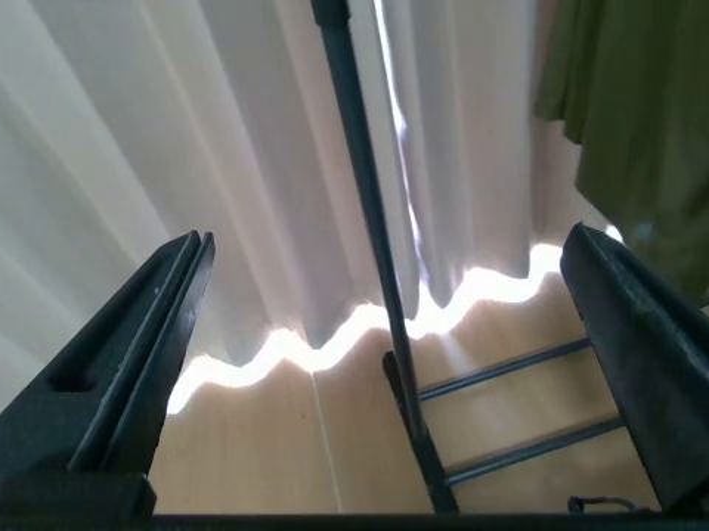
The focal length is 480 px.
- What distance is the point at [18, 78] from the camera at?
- 543 millimeters
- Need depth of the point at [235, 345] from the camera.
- 914 millimeters
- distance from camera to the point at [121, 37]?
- 546 millimeters
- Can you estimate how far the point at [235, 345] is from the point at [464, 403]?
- 447 millimeters
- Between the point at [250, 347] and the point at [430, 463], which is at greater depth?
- the point at [250, 347]
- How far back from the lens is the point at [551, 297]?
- 1017 millimeters
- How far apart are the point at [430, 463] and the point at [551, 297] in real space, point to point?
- 451 millimeters
